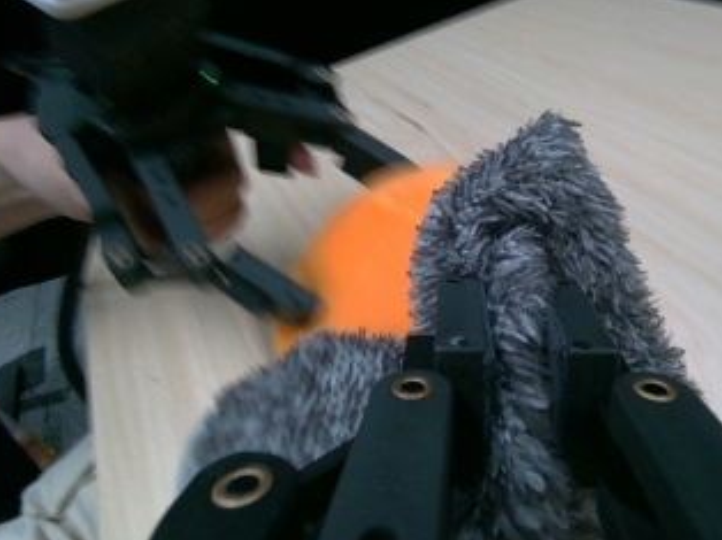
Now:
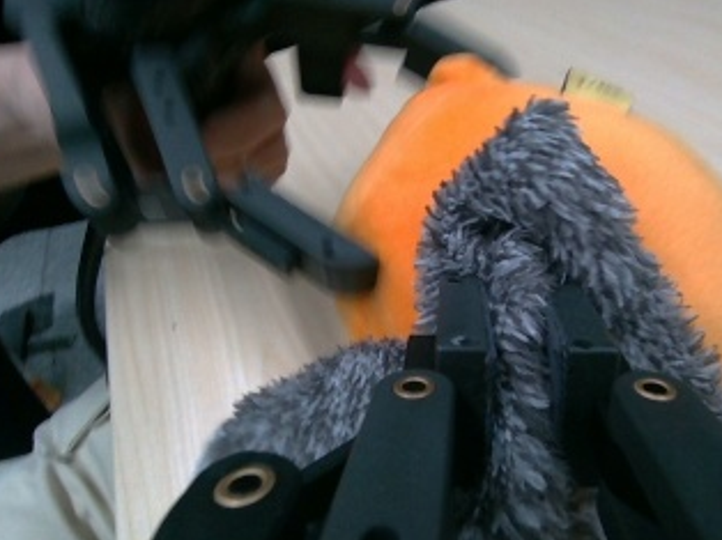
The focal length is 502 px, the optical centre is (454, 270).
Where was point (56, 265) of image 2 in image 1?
[45, 318]
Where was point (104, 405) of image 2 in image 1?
[92, 461]
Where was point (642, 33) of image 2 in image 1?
[594, 57]
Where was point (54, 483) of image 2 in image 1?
out of view
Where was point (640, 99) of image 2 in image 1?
[593, 123]
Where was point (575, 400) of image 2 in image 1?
on the gripper
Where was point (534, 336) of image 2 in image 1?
moved
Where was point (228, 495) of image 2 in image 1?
on the gripper
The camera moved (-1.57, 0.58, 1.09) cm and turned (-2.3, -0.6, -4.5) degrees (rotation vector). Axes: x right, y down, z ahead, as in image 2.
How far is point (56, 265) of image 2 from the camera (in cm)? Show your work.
In image 1: (45, 318)
Lens distortion: small
With the camera's turn undone = (45, 318) rotated by (2.3, 0.6, 4.5) degrees = (53, 266)
Disparity in x = 53 - 56 = -3 px, too small to triangulate
Estimated depth ≈ 140.4 cm
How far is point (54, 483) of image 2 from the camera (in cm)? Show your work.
In image 1: out of view, so can't triangulate
Estimated depth ≈ 27.6 cm
